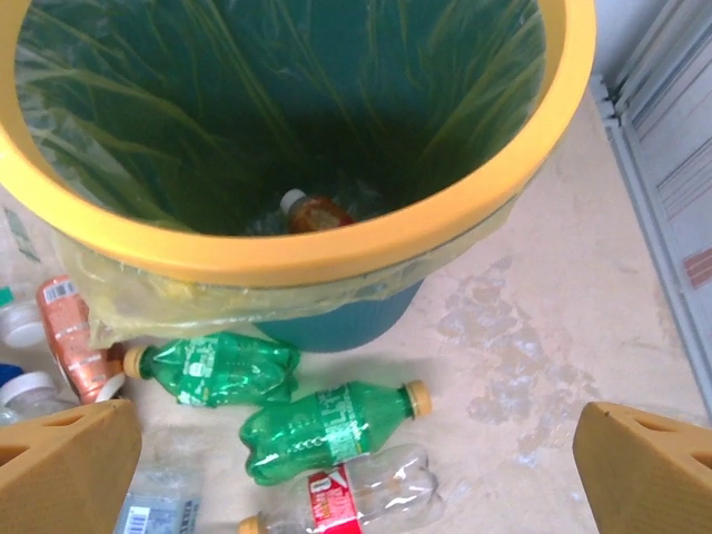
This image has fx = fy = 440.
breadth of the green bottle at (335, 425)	55 mm
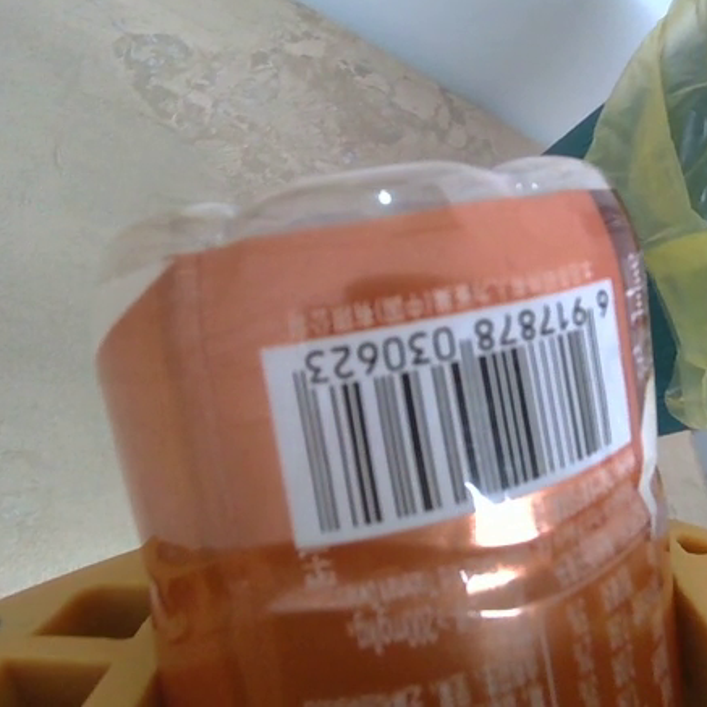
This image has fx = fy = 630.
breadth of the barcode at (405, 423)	16 mm
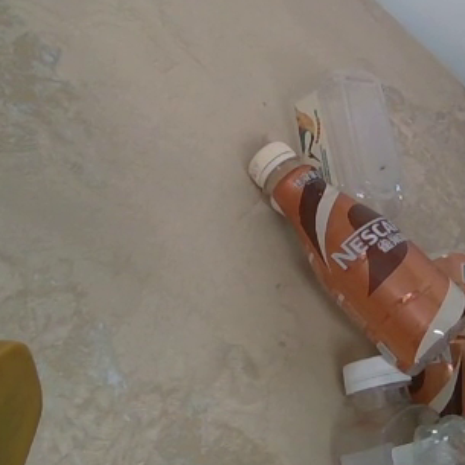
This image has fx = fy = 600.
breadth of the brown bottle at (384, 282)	53 mm
